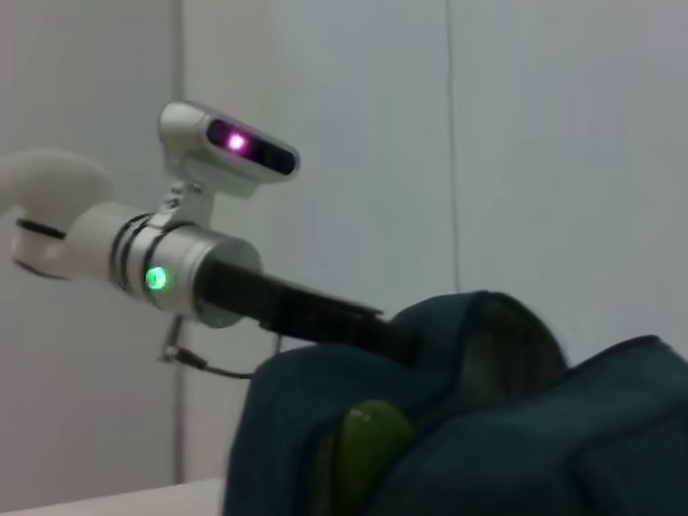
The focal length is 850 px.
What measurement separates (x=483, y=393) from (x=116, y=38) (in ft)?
4.303

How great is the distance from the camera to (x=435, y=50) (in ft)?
2.984

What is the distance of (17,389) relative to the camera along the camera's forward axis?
4.918 ft

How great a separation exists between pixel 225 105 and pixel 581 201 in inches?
31.48

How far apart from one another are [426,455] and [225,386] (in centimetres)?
115.0

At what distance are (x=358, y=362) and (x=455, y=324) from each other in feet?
0.191

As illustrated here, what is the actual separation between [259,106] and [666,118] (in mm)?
739

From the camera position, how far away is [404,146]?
3.168 feet

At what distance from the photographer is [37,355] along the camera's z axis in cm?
151.0

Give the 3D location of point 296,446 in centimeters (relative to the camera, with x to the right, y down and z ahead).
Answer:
(-1.8, 7.2, 33.1)

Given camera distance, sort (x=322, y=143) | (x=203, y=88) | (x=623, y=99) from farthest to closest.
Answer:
(x=203, y=88) > (x=322, y=143) > (x=623, y=99)

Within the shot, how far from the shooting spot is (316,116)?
113.1 centimetres

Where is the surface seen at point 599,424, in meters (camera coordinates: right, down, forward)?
(0.099, 0.065, 0.330)

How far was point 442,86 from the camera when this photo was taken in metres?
0.902

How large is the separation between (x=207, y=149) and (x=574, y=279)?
0.382 metres

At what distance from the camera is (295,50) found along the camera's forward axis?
1173mm

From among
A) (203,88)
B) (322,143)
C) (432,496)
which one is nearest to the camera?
(432,496)

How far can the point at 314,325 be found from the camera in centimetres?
45.9

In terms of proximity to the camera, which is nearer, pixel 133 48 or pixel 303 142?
pixel 303 142

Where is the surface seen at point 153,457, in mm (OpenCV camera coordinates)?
(-344, 362, 1592)

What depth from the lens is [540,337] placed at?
1.479ft

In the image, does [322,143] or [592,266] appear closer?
[592,266]

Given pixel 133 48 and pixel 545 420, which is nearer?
pixel 545 420
